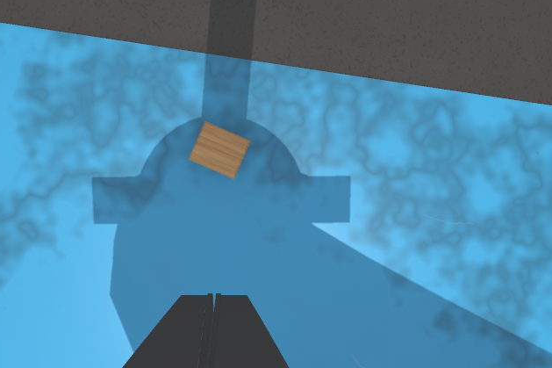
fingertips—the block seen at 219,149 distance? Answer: Estimated at 10.1 cm.
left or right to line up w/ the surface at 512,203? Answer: Looks like right.
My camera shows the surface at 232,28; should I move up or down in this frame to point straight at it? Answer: Up, as the camera sees it.
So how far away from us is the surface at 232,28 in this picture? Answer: Approximately 22.5 cm.
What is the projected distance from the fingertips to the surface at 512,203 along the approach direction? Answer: About 10.1 cm.
